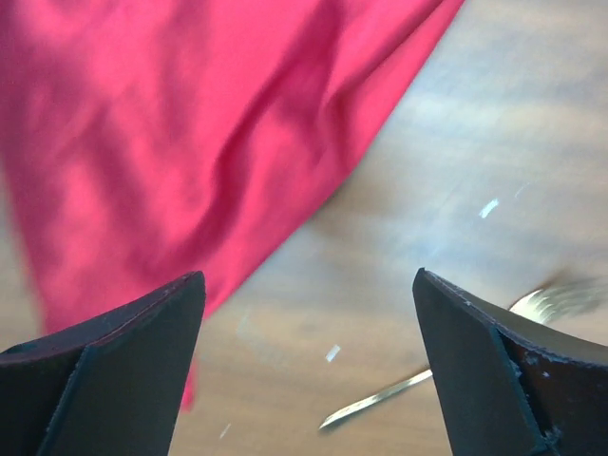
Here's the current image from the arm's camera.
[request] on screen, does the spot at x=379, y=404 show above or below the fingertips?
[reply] The spot at x=379, y=404 appears below the fingertips in the picture.
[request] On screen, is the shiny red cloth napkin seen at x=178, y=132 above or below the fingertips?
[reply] The shiny red cloth napkin seen at x=178, y=132 appears above the fingertips in the camera image.
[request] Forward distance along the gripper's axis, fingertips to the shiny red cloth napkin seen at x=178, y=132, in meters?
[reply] 0.109 m along the approach axis.
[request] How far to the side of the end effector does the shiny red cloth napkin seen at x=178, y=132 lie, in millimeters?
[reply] It's 79 mm to the left.
